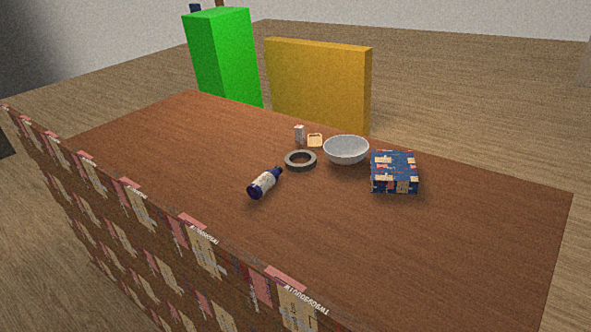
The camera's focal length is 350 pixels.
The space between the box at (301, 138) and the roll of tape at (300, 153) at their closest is 3.1 inches.
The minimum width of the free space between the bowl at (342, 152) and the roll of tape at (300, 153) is 1.2 inches.
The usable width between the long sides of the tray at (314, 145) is 1.7 inches.
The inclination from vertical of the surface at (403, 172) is 90 deg.
